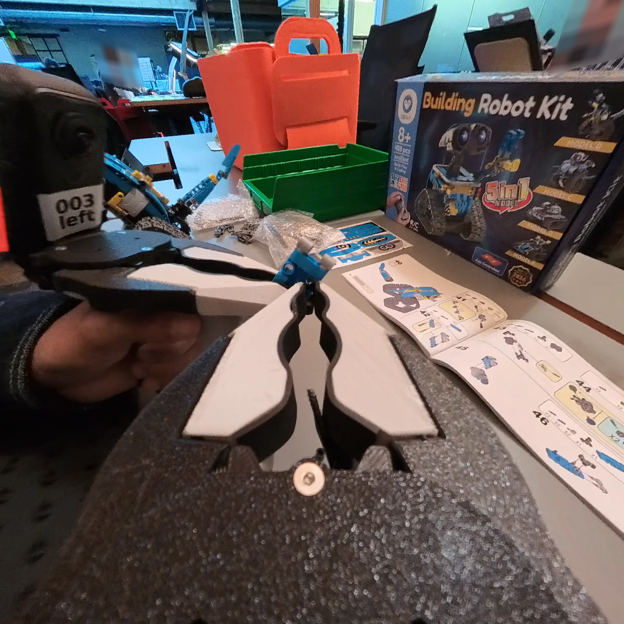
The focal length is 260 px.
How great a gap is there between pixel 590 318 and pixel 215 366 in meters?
0.45

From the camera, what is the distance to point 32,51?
4.14 m

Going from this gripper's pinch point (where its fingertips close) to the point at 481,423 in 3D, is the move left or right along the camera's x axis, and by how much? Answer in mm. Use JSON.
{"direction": "right", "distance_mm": 43}

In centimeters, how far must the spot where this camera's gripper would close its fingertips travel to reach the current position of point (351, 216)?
47.6

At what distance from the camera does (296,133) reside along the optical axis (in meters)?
0.62

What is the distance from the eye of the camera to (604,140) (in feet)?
0.80

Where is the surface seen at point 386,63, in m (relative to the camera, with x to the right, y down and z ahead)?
(0.303, -1.004, 1.059)

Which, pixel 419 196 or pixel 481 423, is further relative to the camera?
pixel 419 196

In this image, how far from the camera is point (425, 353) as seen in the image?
0.29m

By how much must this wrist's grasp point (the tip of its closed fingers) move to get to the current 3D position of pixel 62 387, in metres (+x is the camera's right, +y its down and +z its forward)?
(-0.181, 0.070, 0.038)

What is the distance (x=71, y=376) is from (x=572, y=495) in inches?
14.41

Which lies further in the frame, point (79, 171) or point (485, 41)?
point (485, 41)

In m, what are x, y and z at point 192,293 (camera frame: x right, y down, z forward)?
(-0.063, -0.010, 0.137)

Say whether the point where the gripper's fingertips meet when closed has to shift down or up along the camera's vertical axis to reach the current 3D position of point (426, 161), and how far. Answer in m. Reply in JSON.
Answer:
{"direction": "up", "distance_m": 0.230}

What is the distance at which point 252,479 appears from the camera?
0.168 ft

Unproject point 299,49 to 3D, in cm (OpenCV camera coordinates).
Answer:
(-12.2, -255.1, 254.8)

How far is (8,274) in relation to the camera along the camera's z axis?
1631 millimetres

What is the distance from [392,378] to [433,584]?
1.76 inches

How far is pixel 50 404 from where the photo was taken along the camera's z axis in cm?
19.4

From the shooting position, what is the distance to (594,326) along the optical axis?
31.3 cm

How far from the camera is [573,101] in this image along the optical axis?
25.2 cm

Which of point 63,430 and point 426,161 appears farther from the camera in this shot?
point 426,161

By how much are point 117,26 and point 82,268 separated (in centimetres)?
717.3

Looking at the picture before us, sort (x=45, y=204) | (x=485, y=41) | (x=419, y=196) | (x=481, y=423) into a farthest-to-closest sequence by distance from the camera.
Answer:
1. (x=485, y=41)
2. (x=419, y=196)
3. (x=45, y=204)
4. (x=481, y=423)

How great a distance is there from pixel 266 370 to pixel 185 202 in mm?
438

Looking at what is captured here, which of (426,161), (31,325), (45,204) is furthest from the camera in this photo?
(426,161)

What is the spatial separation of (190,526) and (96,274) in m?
0.14
